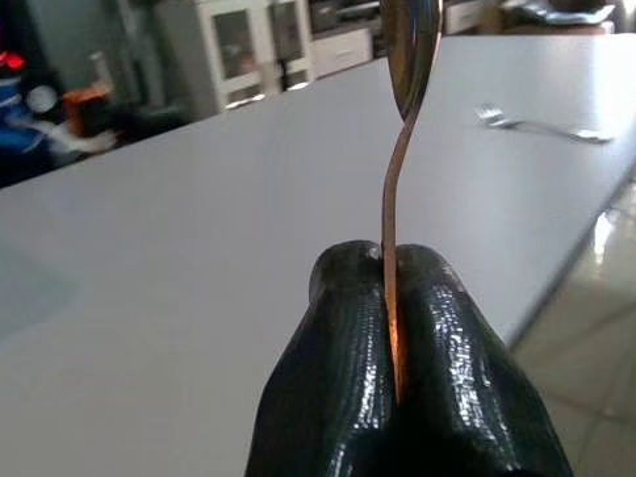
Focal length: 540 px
The spot at pixel (x=502, y=111) and the spot at pixel (x=465, y=367): which one is nearer to the camera? Tell me briefly.
Pretty sure it's the spot at pixel (x=465, y=367).

Could you estimate how far the spot at pixel (x=93, y=143) is from the camera (millimetres)? Tell me briefly.
The spot at pixel (x=93, y=143) sits about 864 mm away.

Give me the range from the camera to the spot at pixel (x=55, y=130). In millimetres, please. Tell me briefly.
Its depth is about 848 mm.

What is the Euclidean distance between the spot at pixel (x=377, y=362) and the spot at pixel (x=157, y=142) (millimetres)? Tell me briefly.
It's about 832 mm.

